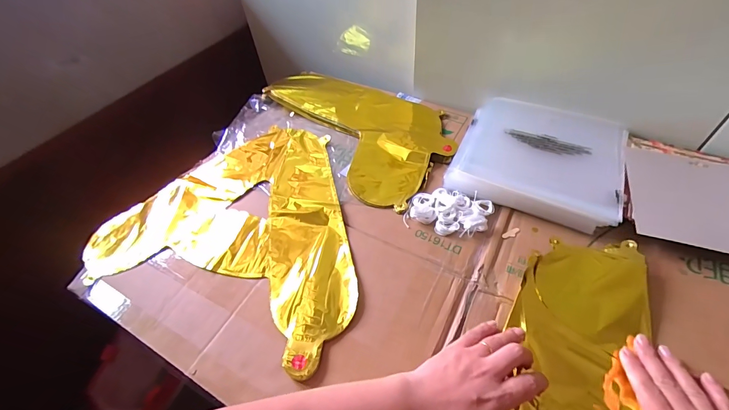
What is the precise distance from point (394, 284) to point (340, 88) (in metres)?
0.461

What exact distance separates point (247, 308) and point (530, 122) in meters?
0.512

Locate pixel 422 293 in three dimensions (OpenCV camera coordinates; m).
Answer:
(0.070, 0.108, 0.427)

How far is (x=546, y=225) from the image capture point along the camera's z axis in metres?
0.479

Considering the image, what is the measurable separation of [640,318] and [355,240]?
334 millimetres

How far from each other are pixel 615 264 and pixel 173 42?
4.083 feet

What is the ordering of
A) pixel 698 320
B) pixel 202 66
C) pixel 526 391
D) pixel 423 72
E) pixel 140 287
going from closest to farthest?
pixel 526 391 → pixel 698 320 → pixel 140 287 → pixel 423 72 → pixel 202 66

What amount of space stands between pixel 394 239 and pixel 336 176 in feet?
0.482

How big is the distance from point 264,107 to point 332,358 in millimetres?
519

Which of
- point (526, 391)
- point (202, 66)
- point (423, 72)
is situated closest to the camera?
point (526, 391)

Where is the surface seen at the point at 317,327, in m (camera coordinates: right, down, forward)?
(-0.054, 0.142, 0.407)

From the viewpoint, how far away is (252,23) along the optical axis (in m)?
0.915

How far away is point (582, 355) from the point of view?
1.225ft

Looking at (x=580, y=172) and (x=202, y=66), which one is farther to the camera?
(x=202, y=66)

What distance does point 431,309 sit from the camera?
0.415 meters

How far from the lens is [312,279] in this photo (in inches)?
17.60

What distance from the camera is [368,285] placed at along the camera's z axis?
0.438 m

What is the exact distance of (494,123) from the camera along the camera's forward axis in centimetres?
58.6

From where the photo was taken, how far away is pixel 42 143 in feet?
2.518

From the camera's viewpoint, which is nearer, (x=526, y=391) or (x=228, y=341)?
(x=526, y=391)

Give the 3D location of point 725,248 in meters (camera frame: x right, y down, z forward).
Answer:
(0.423, 0.051, 0.413)

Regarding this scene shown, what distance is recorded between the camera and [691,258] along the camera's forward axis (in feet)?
1.429

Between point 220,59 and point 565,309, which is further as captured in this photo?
point 220,59
